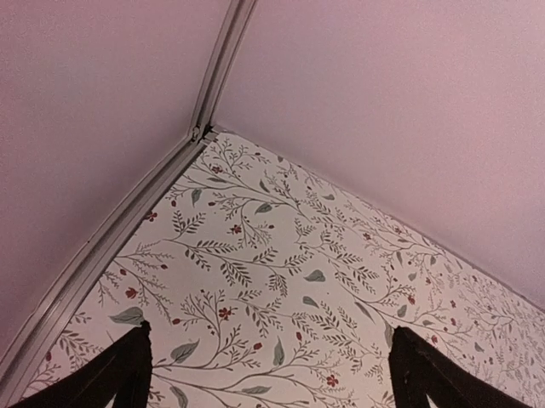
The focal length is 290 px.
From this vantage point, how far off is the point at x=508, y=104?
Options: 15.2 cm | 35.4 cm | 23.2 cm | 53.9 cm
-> 35.4 cm
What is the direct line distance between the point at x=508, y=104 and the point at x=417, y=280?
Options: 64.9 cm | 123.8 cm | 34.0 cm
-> 34.0 cm
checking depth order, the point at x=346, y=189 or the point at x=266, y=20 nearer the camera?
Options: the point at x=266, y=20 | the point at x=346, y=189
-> the point at x=266, y=20
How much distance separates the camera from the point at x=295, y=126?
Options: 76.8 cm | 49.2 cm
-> 49.2 cm
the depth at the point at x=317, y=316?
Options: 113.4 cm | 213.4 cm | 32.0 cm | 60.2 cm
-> 32.0 cm
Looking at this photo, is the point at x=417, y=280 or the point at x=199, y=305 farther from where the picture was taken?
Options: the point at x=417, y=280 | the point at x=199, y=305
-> the point at x=417, y=280
